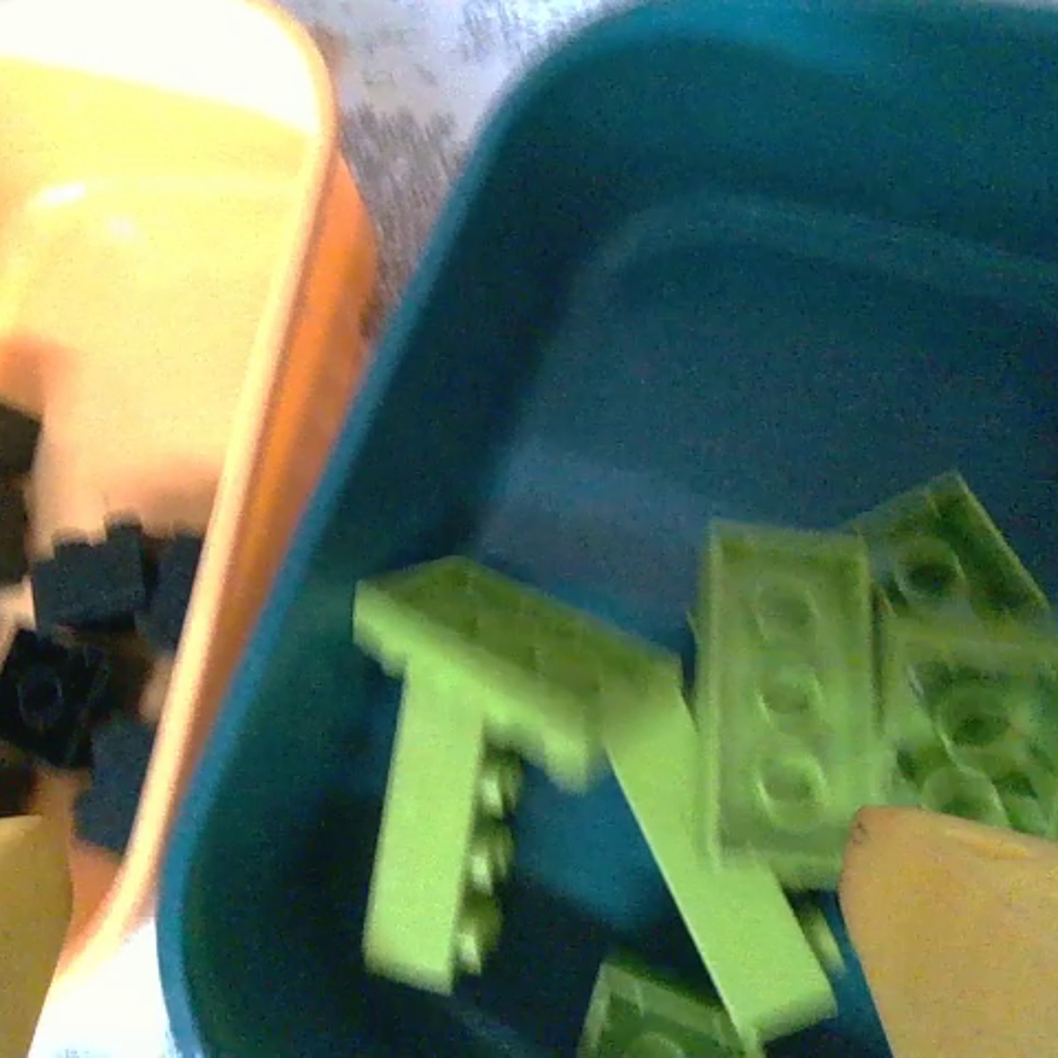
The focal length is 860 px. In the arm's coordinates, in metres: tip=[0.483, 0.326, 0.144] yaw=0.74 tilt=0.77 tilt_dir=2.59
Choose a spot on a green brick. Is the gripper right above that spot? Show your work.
Green brick: pixel (794, 759)
Going straight down, the gripper lands at: (583, 816)
Offset right in the picture ≈ 0.043 m
Offset up in the picture ≈ 0.010 m
Picture right, in the arm's axes = (cos(yaw), sin(yaw)) = (cos(0.74), sin(0.74)) = (0.738, 0.674)
Picture up, in the arm's axes = (-sin(yaw), cos(yaw)) = (-0.674, 0.738)
Move = offset right × picture right + offset up × picture up = 0.043 × (0.738, 0.674) + 0.010 × (-0.674, 0.738) = (0.025, 0.036) m
Target = tip + move = (0.483, 0.326) + (0.025, 0.036) = (0.508, 0.362) m
Distance to move = √(0.025² + 0.036²) = 0.044 m
Lined up (within 0.02 m)? 0.044 ≥ 0.02, so no
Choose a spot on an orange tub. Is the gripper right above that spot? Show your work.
Orange tub: pixel (78, 208)
Going straight down, the gripper lands at: (583, 816)
Offset right in the picture ≈ -0.153 m
Offset up in the picture ≈ 0.194 m
Picture right, in the arm's axes = (cos(yaw), sin(yaw)) = (cos(0.74), sin(0.74)) = (0.738, 0.674)
Picture up, in the arm's axes = (-sin(yaw), cos(yaw)) = (-0.674, 0.738)
Move = offset right × picture right + offset up × picture up = -0.153 × (0.738, 0.674) + 0.194 × (-0.674, 0.738) = (-0.244, 0.040) m
Target = tip + move = (0.483, 0.326) + (-0.244, 0.040) = (0.239, 0.366) m
Distance to move = √((-0.244)² + 0.040²) = 0.247 m
Lined up (within 0.02 m)? 0.247 ≥ 0.02, so no
